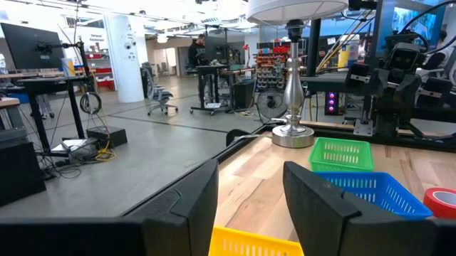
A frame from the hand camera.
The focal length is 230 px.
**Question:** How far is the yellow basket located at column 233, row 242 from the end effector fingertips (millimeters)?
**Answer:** 209mm.

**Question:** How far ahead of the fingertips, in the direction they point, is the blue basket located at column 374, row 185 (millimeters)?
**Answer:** 235mm.

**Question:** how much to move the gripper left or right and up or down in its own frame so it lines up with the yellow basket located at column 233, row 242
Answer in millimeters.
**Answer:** Left 7mm, down 170mm.

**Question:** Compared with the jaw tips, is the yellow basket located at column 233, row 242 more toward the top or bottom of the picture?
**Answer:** Bottom.

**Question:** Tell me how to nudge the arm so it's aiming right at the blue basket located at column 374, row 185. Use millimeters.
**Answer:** Right 232mm, down 164mm.

